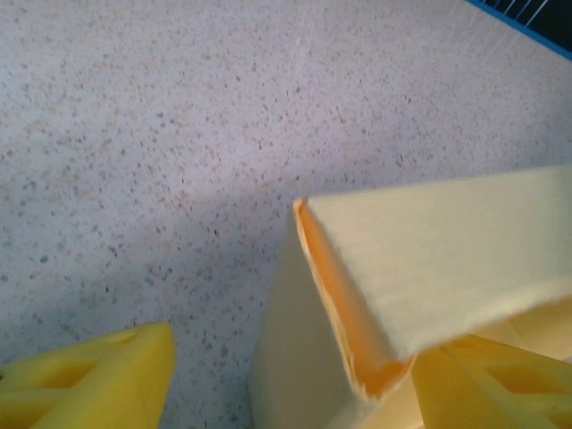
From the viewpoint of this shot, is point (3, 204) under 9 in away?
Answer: Yep
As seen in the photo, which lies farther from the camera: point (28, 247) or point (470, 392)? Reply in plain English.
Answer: Point (28, 247) is deeper.
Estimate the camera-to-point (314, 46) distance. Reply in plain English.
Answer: Depth: 12.5 in.
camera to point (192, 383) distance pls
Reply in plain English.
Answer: Approximately 5.5 in.
